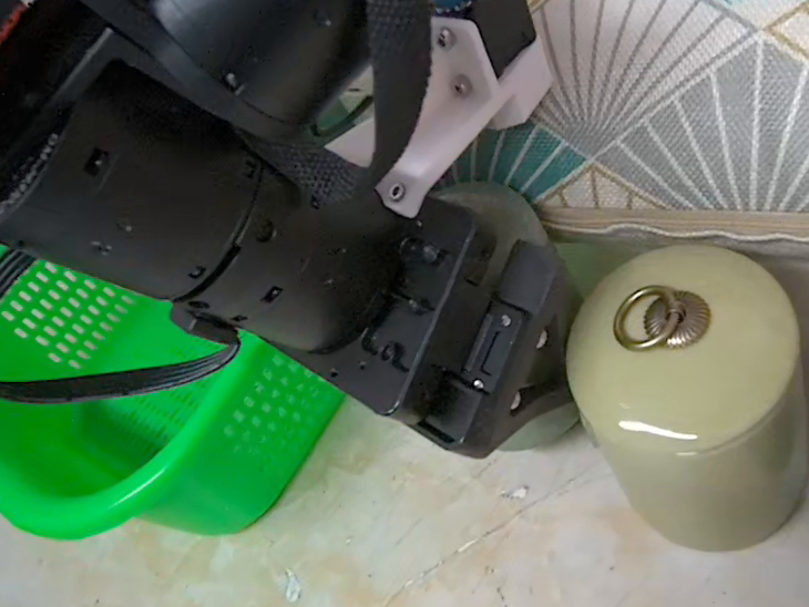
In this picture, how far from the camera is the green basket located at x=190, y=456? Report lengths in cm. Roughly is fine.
30
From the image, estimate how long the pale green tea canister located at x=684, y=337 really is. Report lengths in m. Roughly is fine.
0.11
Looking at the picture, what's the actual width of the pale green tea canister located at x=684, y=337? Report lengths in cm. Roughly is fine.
7
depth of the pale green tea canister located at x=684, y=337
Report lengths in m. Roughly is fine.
0.25
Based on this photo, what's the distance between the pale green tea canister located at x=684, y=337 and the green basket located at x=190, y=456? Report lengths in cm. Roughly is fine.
20
